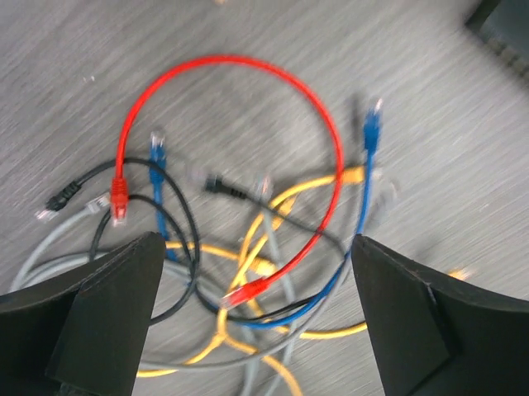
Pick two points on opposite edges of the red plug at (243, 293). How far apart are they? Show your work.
Actual size: about 4.7 cm
Edges: (222, 304), (269, 281)
Apparent size = sqrt((269 - 222)^2 + (304 - 281)^2) = 52 px
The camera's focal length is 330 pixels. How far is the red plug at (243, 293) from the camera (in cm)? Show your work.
Depth = focal length * actual size / apparent size = 330 * 4.7 / 52 = 29.8 cm
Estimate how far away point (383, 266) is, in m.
0.112
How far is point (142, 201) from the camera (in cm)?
29.7
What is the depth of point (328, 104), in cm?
27.6
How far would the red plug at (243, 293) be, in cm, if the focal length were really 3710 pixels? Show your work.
Depth = focal length * actual size / apparent size = 3710 * 4.7 / 52 = 335.3 cm
